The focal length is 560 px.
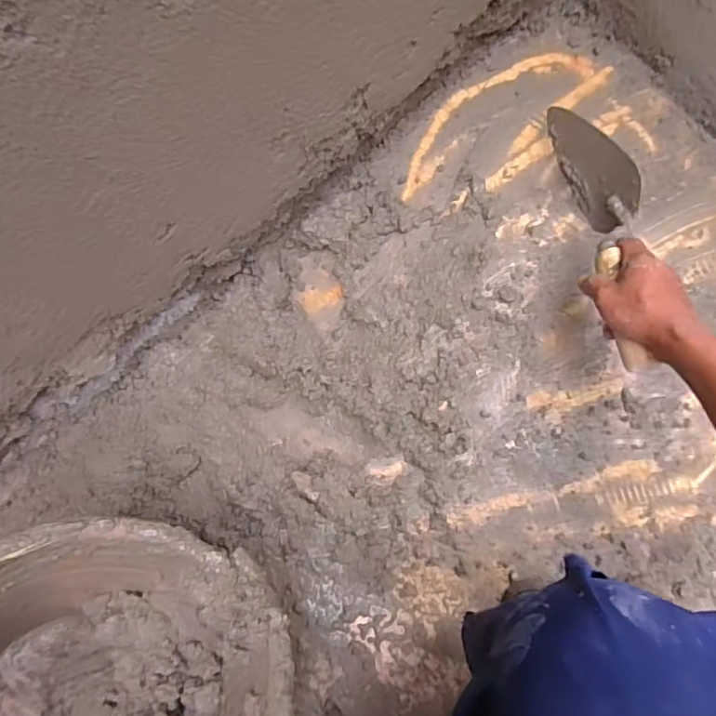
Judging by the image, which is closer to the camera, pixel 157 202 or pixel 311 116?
pixel 157 202

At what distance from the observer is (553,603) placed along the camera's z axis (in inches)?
9.79

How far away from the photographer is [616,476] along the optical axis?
58.7 cm

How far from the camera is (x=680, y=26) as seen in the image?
2.003ft

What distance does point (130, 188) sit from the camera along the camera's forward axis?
406 mm

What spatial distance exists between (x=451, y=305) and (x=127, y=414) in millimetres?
377

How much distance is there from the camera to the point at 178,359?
631mm

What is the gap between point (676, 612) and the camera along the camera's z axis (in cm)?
23.4

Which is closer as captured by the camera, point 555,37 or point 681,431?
point 681,431

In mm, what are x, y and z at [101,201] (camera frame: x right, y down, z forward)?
(-181, -110, 395)

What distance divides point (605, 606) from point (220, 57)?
39.0 cm

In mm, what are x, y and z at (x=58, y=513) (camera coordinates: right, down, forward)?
(-319, 166, 597)

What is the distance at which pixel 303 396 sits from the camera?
0.616 meters

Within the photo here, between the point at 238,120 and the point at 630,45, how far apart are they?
50.5cm

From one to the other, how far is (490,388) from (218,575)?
33.7 centimetres

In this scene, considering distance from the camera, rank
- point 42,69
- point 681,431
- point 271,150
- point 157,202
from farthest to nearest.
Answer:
1. point 681,431
2. point 271,150
3. point 157,202
4. point 42,69

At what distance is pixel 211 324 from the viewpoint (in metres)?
0.639

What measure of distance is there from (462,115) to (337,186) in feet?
0.566

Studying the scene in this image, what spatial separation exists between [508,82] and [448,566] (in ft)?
1.847

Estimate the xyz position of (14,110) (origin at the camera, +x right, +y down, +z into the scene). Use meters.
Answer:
(-0.186, -0.134, 0.303)

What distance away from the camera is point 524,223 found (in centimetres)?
64.6

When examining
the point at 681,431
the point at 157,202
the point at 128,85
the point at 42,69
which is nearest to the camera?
the point at 42,69
